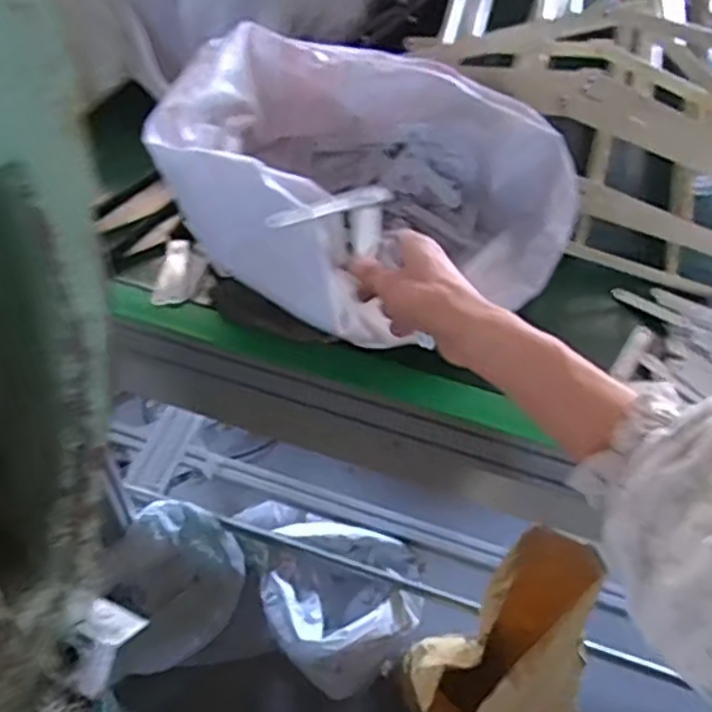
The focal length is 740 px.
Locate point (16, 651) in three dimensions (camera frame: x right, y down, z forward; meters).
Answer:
(-0.093, 0.081, 0.204)

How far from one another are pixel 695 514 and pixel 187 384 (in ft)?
2.11

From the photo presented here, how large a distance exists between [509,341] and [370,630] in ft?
3.09

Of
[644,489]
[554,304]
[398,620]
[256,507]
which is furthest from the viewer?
[256,507]

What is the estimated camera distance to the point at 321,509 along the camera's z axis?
4.827 ft

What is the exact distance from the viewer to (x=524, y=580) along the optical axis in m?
1.21

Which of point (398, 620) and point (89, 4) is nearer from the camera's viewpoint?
point (89, 4)

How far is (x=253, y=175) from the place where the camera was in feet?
2.04

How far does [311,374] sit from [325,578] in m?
0.70

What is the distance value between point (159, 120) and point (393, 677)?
109.2 centimetres

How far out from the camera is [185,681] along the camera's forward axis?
128.6 cm

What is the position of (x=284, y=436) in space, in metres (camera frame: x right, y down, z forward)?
(-0.092, 0.104, 0.963)

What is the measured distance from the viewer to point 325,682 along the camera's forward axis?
1.26 m

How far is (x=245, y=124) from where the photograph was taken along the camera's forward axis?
0.73 metres

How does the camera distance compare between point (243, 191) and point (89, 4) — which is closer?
point (243, 191)

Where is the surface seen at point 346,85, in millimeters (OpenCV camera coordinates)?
(-10, -271, 741)

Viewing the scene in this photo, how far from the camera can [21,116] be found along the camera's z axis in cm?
14.5

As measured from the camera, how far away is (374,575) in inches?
53.57

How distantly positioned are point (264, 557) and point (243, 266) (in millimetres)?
862

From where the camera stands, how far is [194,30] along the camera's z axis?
3.176 feet

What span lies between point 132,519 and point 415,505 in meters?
0.52

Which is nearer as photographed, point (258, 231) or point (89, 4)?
point (258, 231)

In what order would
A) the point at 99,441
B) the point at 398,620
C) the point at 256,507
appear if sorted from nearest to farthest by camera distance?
the point at 99,441, the point at 398,620, the point at 256,507
